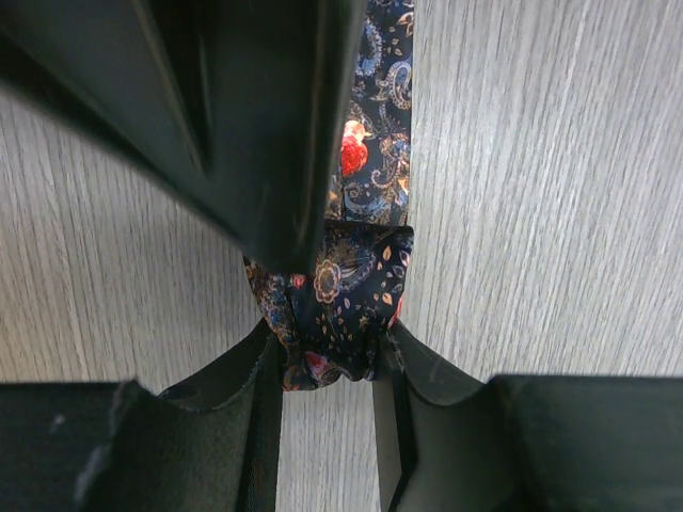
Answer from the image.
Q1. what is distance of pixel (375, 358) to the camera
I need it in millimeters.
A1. 93 millimeters

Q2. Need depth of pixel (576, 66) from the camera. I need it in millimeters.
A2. 131 millimeters

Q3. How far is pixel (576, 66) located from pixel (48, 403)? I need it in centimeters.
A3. 15.7 centimeters

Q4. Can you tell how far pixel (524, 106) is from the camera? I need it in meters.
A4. 0.135 meters

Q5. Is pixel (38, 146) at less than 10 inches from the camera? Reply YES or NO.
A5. YES

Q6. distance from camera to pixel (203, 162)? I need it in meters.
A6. 0.077 meters

